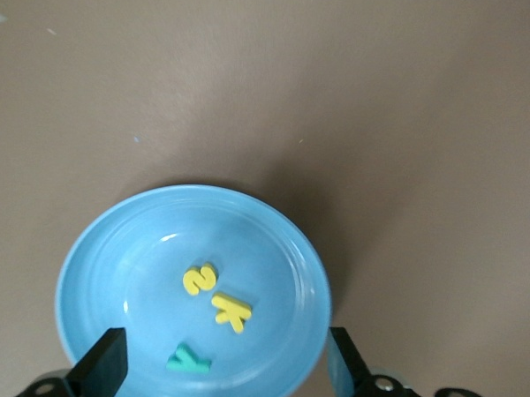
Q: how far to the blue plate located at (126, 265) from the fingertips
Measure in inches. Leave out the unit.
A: 4.8
